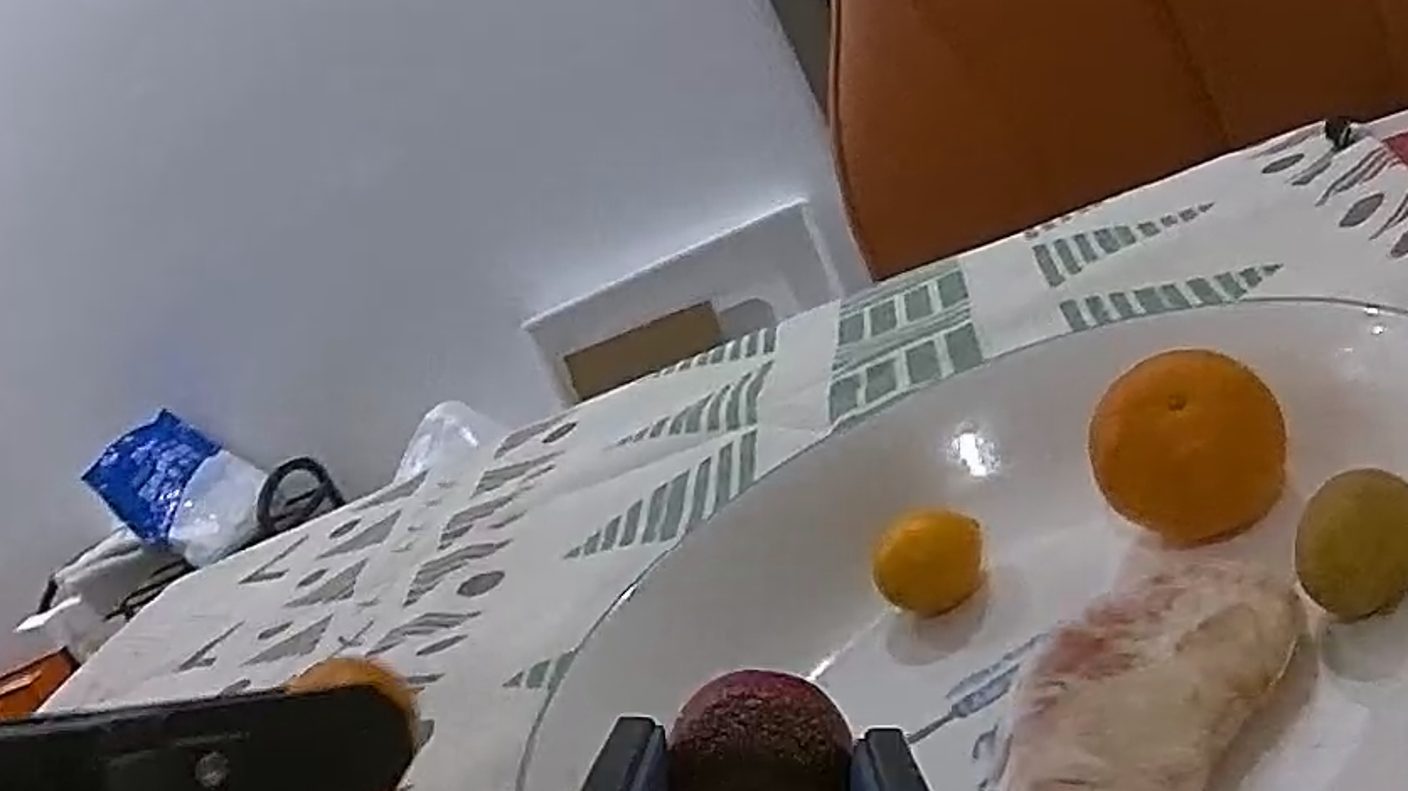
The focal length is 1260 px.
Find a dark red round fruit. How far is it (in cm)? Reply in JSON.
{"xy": [762, 758], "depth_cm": 12.7}
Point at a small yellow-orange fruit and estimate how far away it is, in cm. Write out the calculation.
Position in the image: (927, 561)
Edge pixels: (871, 563), (984, 563)
Span in the image = 984 - 871 = 113 px
Actual span ≈ 2.6 cm
Distance = focal length * actual span / span in the image = 1260 * 2.6 / 113 = 29.0 cm
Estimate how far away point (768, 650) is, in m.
0.29
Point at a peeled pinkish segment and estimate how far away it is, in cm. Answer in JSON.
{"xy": [1154, 704], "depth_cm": 20.4}
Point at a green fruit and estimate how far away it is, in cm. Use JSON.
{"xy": [1365, 544], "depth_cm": 20.6}
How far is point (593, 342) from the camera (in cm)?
184.0
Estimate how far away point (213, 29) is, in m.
1.74
